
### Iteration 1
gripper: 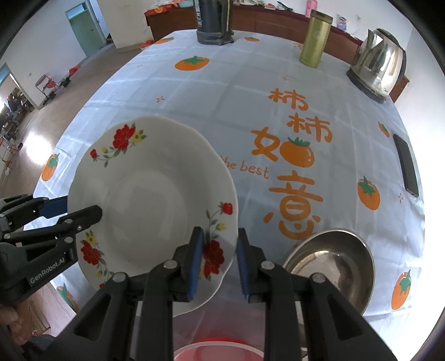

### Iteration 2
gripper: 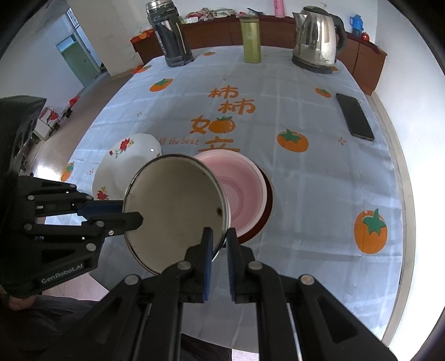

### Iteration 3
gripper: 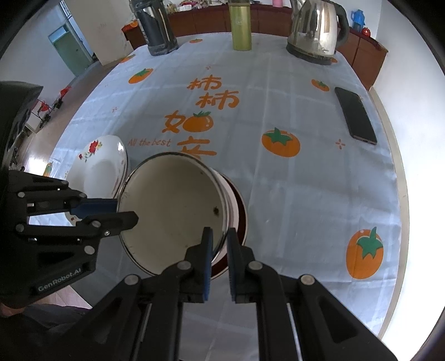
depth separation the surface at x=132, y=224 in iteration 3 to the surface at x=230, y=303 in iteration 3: 4.2 cm
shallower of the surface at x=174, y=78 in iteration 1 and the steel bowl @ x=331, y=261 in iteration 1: the steel bowl @ x=331, y=261 in iteration 1
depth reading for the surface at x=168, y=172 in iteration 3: 15.9 cm
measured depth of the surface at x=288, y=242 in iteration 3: 20.1 cm
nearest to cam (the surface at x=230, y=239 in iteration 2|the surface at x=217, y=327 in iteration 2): the surface at x=230, y=239 in iteration 2
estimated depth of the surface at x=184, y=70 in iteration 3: 37.8 cm
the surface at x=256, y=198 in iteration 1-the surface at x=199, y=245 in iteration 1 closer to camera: the surface at x=199, y=245 in iteration 1
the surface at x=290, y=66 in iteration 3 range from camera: 33.6 cm
